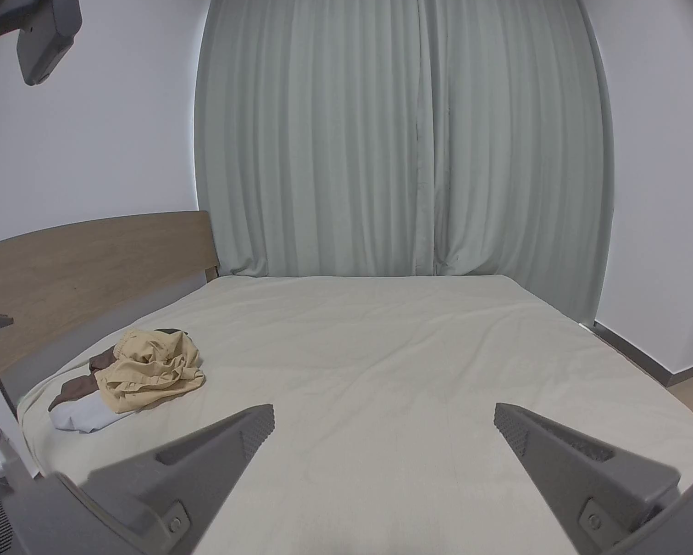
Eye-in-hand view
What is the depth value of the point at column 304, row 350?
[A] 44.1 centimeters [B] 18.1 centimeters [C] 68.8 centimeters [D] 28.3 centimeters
[C] 68.8 centimeters
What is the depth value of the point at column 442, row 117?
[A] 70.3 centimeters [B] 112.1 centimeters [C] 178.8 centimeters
[B] 112.1 centimeters
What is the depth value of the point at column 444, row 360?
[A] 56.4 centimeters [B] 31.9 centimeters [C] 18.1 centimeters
[A] 56.4 centimeters
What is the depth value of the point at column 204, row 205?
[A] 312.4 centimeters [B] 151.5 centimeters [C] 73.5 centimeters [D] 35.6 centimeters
[B] 151.5 centimeters
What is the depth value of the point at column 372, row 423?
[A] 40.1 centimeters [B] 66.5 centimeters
[A] 40.1 centimeters
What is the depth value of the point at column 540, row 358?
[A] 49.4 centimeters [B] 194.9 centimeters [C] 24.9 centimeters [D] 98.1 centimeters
[A] 49.4 centimeters
